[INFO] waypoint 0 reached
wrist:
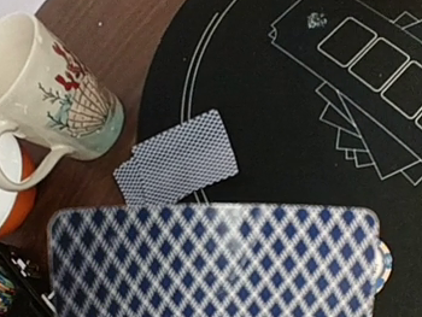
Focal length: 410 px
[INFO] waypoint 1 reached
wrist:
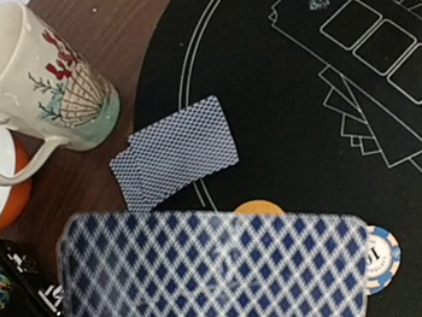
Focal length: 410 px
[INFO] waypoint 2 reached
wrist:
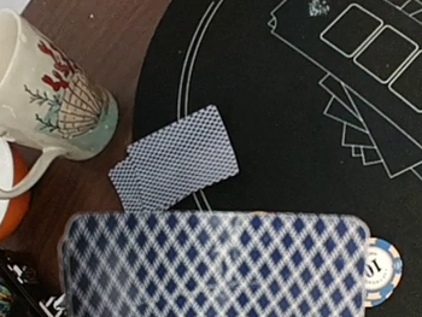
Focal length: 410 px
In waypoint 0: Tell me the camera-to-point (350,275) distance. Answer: 2.6 in
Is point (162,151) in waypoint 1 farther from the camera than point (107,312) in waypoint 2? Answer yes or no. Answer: Yes
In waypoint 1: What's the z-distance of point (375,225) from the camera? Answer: 10.3 in
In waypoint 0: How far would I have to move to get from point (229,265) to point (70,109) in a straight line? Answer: 11.0 in
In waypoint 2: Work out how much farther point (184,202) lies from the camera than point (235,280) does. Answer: 9.9 in
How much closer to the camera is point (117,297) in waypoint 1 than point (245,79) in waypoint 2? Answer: 10.4 in
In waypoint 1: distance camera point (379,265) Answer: 9.4 in
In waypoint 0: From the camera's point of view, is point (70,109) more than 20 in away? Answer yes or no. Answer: No
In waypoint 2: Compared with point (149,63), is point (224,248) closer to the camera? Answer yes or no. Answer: Yes
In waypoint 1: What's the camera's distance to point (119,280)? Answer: 2.6 in
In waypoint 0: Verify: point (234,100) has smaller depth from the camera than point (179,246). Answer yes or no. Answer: No
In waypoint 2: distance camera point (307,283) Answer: 2.6 in
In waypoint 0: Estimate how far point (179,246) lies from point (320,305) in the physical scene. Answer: 1.0 in
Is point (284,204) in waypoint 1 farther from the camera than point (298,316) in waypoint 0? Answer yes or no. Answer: Yes
